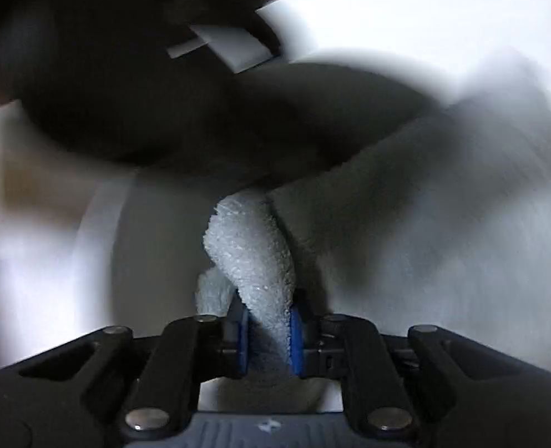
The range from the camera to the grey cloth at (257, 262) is 12.7 centimetres.
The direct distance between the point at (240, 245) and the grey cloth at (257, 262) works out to 0.9 centimetres.
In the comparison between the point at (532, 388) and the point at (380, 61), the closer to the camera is the point at (532, 388).
